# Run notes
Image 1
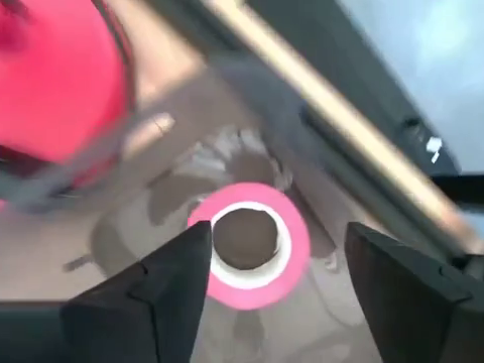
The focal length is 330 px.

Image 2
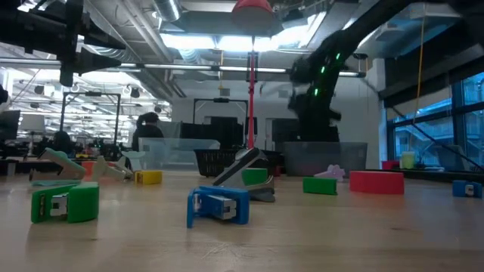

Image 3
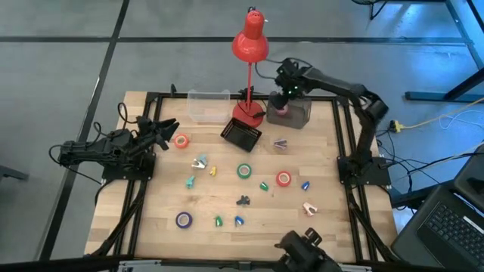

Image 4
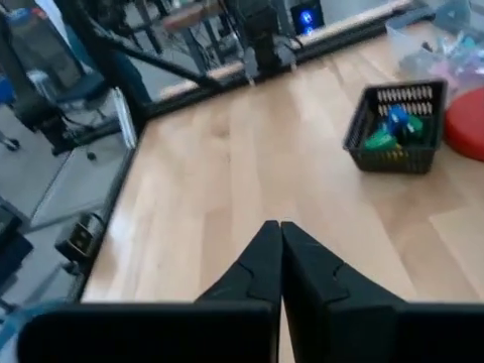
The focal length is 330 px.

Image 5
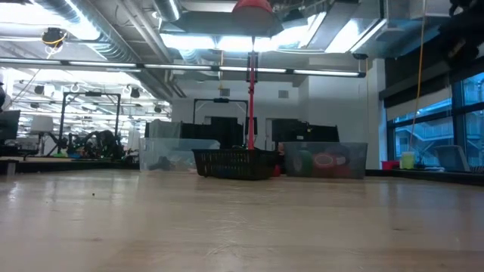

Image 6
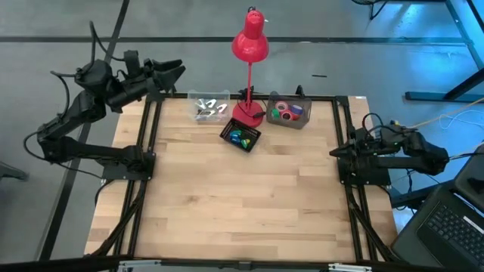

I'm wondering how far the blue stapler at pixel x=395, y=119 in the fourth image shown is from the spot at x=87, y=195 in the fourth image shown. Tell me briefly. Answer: Looks like 237.1cm.
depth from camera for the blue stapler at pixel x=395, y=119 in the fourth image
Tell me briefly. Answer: Roughly 46.1cm.
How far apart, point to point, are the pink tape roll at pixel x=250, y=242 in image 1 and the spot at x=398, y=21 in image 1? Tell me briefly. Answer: My estimate is 114.4cm.
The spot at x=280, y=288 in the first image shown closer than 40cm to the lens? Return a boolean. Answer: True
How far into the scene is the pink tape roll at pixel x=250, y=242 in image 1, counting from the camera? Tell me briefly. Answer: Its depth is about 18.2cm.
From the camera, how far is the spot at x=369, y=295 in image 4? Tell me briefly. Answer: The spot at x=369, y=295 in image 4 sits about 6.0cm away.
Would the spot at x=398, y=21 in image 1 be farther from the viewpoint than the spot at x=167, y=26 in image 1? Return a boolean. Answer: True
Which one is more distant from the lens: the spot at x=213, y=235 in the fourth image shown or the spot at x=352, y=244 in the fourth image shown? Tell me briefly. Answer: The spot at x=213, y=235 in the fourth image shown is further.
